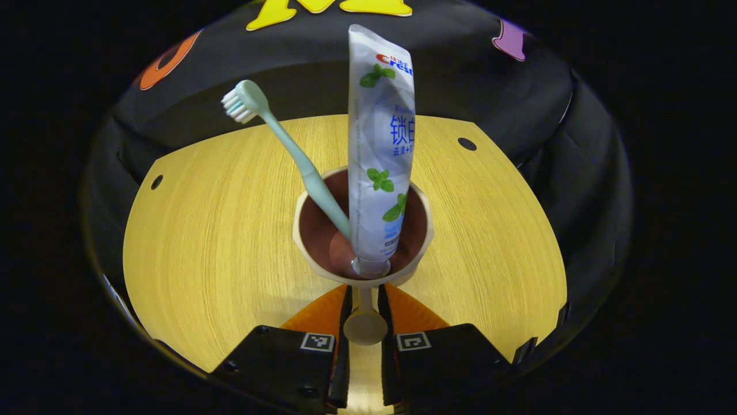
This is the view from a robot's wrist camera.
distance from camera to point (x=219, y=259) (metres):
0.199
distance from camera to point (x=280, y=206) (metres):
0.253
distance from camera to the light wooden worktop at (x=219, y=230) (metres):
0.221
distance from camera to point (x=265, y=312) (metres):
0.176
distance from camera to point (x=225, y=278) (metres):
0.189
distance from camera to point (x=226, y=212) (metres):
0.238
